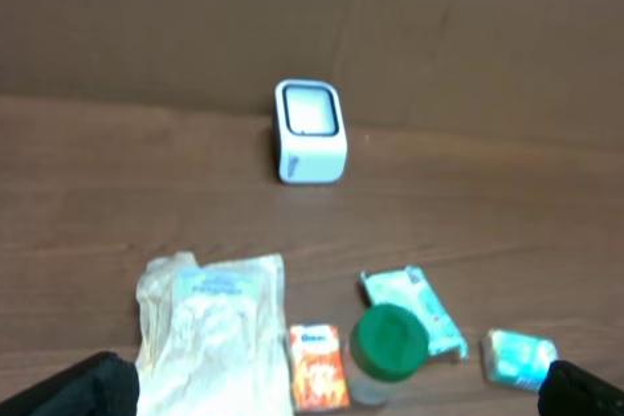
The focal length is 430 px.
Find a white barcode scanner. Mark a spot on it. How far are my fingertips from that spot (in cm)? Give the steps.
Where the fingertips would meet: at (329, 378), depth: about 9.5 cm
White barcode scanner: at (308, 123), depth: about 56.5 cm
Ahead = object depth - fingertip depth = 56.5 - 9.5 = 47.0 cm
Right of the fingertips: about -3.4 cm
Down from the fingertips: about -16.8 cm
Total distance = sqrt(ahead^2 + right^2 + down^2) = sqrt(47.0^2 + (-3.4)^2 + (-16.8)^2) = 50.0 cm
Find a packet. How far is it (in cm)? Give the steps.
Position in the image: (319, 386)
Opposite edges: (316, 325), (321, 409)
Span in pixels = sqrt((321 - 316)^2 + (409 - 325)^2) = 84 px
Physical span: about 7.7 cm
Depth = focal length * physical span / span in pixels = 430 * 7.7 / 84 = 39.4 cm
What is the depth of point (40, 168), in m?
0.506
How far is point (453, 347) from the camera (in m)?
0.447
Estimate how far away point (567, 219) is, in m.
0.677
